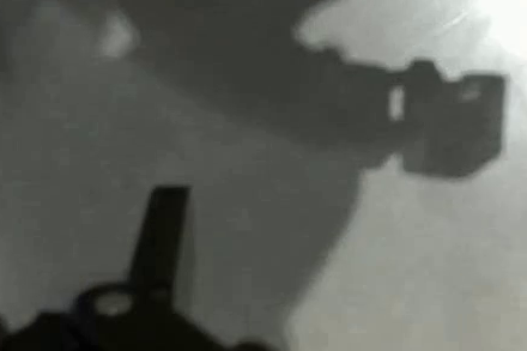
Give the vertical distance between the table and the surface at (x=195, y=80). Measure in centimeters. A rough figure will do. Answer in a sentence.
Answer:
It's 0 cm up.
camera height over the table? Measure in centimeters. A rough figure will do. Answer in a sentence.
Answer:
It's 33 cm up.
